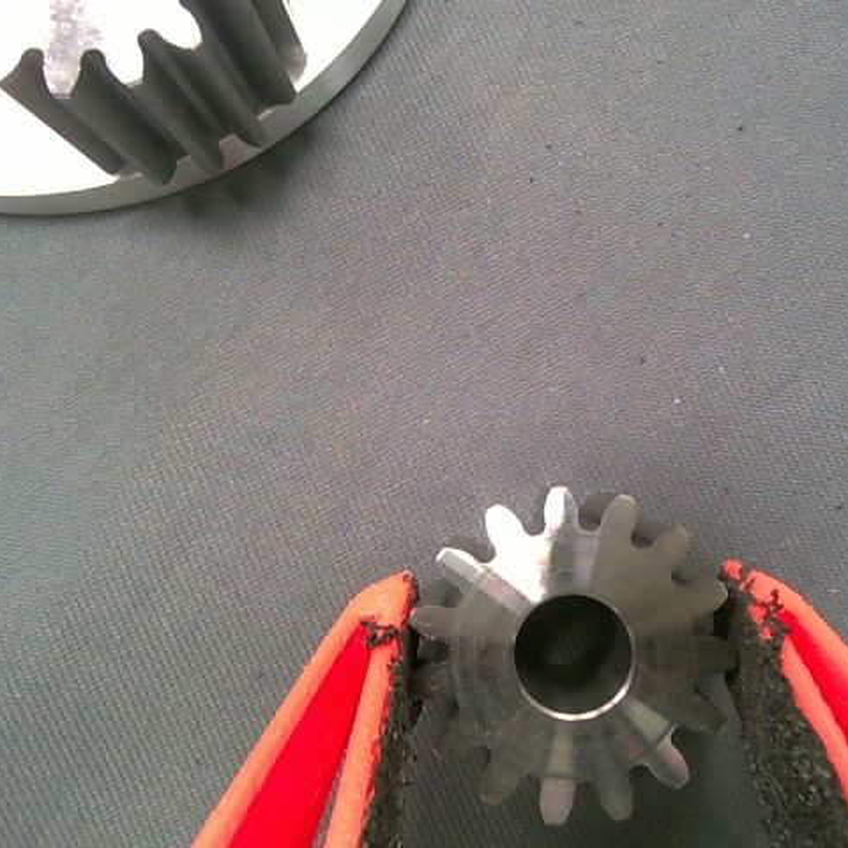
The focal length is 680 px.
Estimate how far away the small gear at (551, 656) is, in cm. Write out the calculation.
True span ≈ 4.0 cm
Edge pixels: (421, 656), (734, 656)
Span in the image = 734 - 421 = 313 px
Distance from the camera = focal length * true span / span in the image = 680 * 4.0 / 313 = 8.7 cm
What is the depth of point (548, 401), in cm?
10.9
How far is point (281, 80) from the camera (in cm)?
9.7
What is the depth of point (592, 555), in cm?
8.5
